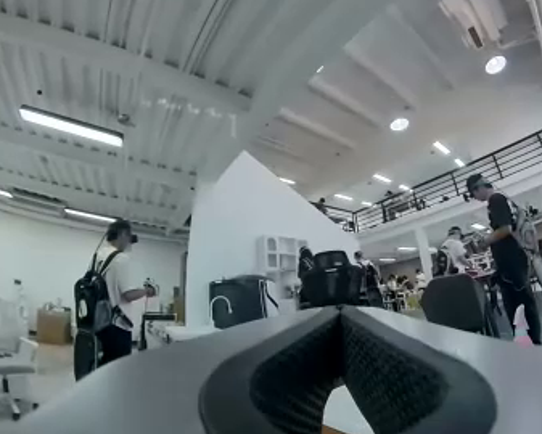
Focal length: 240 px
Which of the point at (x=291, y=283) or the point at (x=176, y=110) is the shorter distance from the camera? The point at (x=176, y=110)
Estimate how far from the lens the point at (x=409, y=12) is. 3.38 metres
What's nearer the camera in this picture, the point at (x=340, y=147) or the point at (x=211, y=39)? The point at (x=211, y=39)
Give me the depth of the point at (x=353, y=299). 1.90 metres
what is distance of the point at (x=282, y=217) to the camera 5.00 metres
